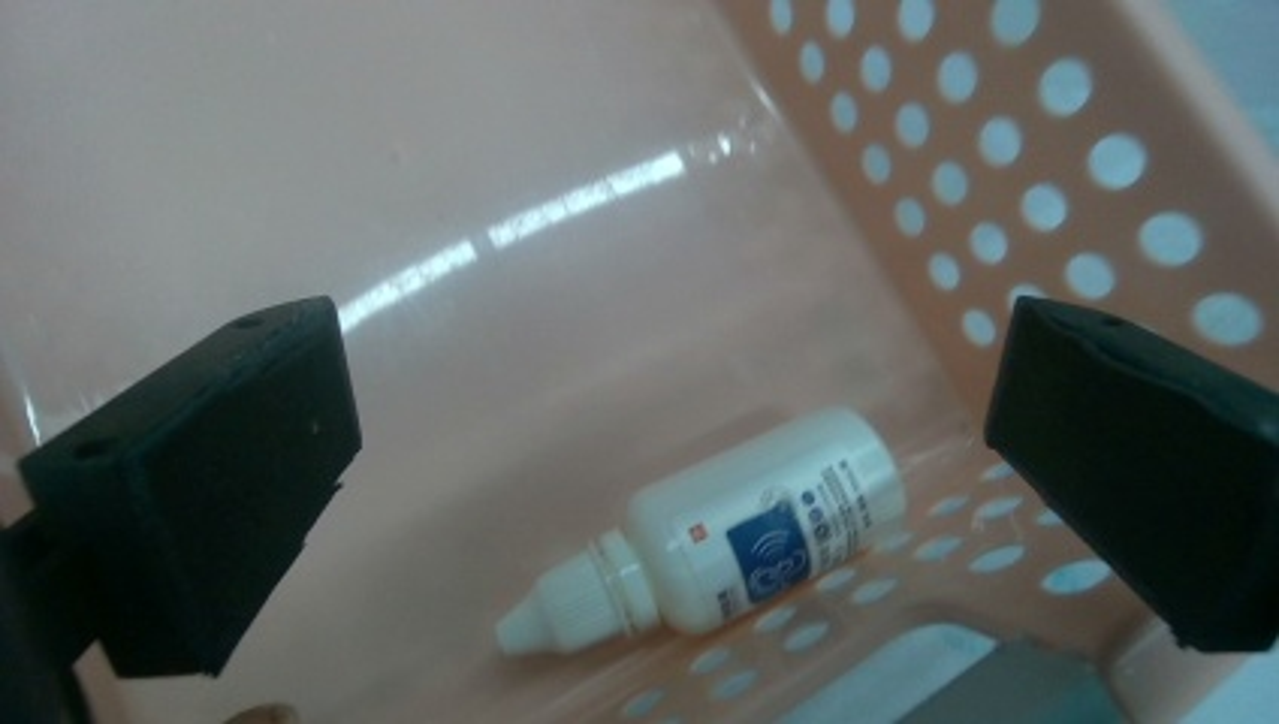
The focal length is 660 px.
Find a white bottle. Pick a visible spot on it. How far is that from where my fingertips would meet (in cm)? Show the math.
Where the fingertips would meet: pixel (669, 334), depth ≈ 10.8 cm
White bottle: pixel (752, 520), depth ≈ 12.2 cm
Ahead = object depth - fingertip depth = 12.2 - 10.8 = 1.4 cm
Right of the fingertips ≈ 1.6 cm
Down from the fingertips ≈ 3.4 cm
Distance = √(ahead² + right² + down²) = √(1.4² + 1.6² + 3.4²) = 4.0 cm
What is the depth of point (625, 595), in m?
0.124
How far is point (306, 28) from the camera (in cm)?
16.6
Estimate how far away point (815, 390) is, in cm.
16.2
